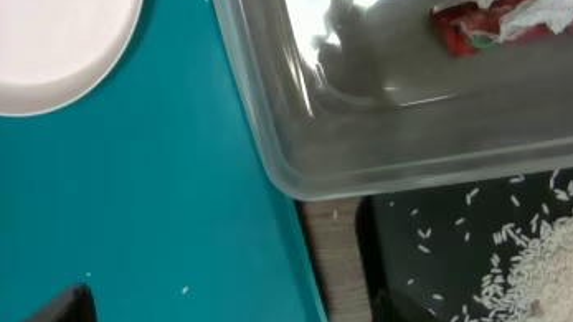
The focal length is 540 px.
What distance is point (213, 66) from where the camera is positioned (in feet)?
1.041

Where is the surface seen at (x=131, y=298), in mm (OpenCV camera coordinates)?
(-108, 95, 370)

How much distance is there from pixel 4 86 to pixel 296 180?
219 millimetres

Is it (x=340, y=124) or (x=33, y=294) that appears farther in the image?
(x=33, y=294)

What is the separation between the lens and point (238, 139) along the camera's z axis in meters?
0.329

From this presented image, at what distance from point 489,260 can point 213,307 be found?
0.175 meters

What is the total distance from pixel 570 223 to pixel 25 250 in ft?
1.139

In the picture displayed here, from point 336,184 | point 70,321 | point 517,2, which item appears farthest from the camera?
point 517,2

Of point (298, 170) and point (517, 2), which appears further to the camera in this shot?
point (517, 2)

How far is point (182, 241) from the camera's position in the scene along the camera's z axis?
0.353 metres

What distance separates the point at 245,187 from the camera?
0.337m

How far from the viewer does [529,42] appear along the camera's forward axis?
290mm

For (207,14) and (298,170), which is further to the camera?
(207,14)

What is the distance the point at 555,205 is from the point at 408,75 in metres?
0.108

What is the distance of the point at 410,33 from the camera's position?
29.5cm

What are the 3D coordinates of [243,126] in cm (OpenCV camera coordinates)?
(-2.7, -2.1, 32.6)

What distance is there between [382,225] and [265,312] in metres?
0.099

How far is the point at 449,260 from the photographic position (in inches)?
13.03

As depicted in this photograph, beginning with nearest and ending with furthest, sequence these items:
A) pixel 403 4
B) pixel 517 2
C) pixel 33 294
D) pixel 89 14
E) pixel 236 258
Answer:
pixel 517 2 → pixel 403 4 → pixel 89 14 → pixel 236 258 → pixel 33 294

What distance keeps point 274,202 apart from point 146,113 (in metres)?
0.098

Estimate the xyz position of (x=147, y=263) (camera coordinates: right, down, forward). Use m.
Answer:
(-0.094, 0.069, 0.361)

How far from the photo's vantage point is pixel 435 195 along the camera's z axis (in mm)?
320

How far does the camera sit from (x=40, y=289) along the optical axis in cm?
37.8
